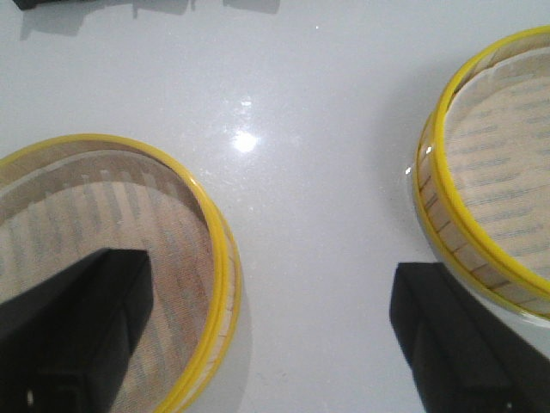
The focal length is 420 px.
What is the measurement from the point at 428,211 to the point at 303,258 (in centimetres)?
10.5

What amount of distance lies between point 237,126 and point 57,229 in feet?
0.569

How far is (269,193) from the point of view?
367 mm

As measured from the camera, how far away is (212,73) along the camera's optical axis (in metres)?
0.416

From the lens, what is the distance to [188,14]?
1.462 feet

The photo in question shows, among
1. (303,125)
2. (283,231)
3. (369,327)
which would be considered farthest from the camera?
(303,125)

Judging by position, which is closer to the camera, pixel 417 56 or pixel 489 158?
pixel 489 158

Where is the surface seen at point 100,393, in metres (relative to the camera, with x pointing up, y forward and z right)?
(-0.037, 0.076, -0.031)

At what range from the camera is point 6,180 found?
1.096 feet

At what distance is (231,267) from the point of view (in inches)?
11.98

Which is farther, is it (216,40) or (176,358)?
(216,40)

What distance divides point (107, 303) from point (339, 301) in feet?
0.869

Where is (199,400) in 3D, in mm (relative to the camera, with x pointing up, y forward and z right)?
(-158, 314, -56)

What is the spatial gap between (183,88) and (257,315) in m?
0.226

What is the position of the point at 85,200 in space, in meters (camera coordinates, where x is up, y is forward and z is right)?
(-0.010, 0.345, -0.155)

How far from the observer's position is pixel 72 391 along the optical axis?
6.9 cm

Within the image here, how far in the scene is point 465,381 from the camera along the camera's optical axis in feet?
0.228

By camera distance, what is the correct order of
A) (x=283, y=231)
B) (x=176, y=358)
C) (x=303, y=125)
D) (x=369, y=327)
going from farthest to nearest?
(x=303, y=125), (x=283, y=231), (x=369, y=327), (x=176, y=358)

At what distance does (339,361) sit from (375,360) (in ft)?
0.086

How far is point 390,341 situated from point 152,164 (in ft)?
0.744

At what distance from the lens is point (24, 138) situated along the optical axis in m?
0.404

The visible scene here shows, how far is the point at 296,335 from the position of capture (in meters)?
0.323

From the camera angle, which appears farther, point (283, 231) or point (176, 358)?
point (283, 231)
